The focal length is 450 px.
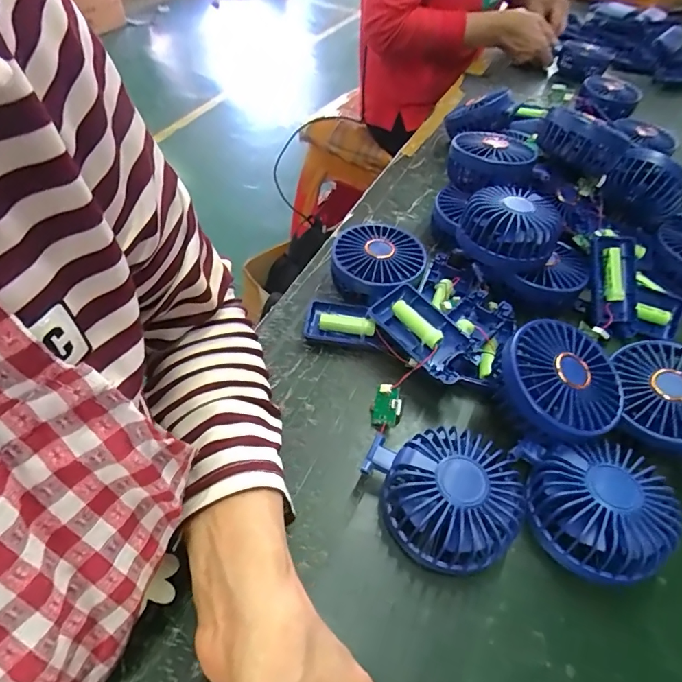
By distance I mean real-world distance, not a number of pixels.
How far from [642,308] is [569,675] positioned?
1.050 feet

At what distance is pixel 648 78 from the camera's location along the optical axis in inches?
33.96

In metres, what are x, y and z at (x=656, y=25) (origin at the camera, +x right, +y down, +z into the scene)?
(0.632, -0.632, 0.905)

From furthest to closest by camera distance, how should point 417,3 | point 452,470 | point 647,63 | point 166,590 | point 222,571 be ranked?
point 647,63
point 417,3
point 452,470
point 166,590
point 222,571

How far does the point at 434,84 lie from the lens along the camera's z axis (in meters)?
0.837

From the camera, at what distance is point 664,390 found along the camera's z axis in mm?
332

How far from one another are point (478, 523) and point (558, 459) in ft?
0.254

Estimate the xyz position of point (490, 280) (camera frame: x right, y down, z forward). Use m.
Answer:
(0.145, -0.059, 0.437)

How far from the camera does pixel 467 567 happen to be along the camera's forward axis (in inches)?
10.90

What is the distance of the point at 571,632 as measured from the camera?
27.4cm

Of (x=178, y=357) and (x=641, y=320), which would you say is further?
(x=641, y=320)

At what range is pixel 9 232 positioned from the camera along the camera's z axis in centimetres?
14.9

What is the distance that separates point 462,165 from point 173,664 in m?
0.483

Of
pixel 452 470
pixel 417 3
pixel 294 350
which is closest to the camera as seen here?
pixel 452 470

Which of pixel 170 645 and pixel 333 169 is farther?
pixel 333 169

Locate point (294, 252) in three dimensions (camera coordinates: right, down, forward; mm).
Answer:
(-104, -200, 1018)

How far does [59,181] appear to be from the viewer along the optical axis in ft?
0.515

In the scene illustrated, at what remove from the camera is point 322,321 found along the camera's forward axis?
40.1 centimetres

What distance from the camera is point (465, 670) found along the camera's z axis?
0.259 meters

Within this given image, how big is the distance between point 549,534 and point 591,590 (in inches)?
1.75

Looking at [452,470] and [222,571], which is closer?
[222,571]

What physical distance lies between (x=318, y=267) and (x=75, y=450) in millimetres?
321

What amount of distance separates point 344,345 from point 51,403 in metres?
0.266
